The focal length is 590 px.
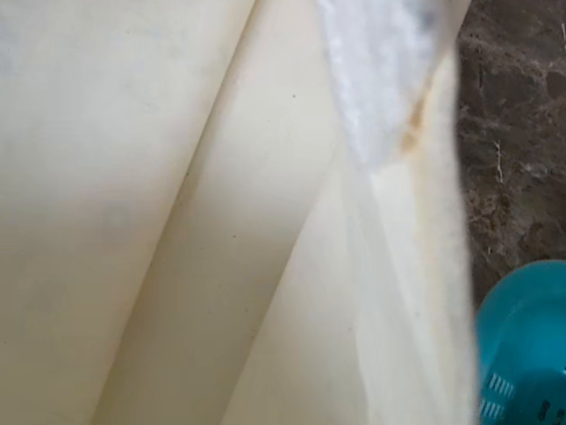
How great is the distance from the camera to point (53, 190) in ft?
0.810

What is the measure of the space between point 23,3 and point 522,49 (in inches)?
10.48

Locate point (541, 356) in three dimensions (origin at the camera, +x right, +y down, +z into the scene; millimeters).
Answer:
(128, 69, 275)

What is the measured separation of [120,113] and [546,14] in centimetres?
26.1

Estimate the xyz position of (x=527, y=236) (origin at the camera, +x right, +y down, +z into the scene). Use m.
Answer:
(0.142, 0.015, 0.322)

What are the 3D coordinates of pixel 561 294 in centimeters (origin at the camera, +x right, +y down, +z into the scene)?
(10.8, 3.1, 21.4)

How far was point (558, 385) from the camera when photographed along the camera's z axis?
29.4 centimetres

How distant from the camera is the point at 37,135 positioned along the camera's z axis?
0.782 feet

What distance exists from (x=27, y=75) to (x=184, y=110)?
2.29 inches

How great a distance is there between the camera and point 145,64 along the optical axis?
0.252 metres

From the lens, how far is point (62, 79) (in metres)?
0.236

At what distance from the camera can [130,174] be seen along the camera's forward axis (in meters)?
0.262

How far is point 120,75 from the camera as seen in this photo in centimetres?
24.8

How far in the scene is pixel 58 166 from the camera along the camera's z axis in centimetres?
24.6

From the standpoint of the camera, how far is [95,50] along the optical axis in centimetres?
23.9
